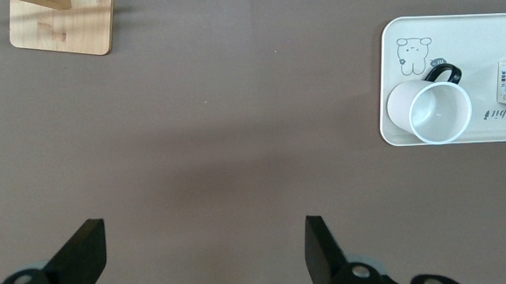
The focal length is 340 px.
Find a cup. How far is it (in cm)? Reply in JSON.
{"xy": [432, 110], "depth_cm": 58.4}
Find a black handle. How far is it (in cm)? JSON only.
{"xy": [439, 69], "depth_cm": 55.0}
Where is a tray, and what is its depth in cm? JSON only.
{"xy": [469, 41], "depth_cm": 56.9}
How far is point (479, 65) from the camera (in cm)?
57.5
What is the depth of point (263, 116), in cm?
57.8
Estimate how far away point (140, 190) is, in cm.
59.1
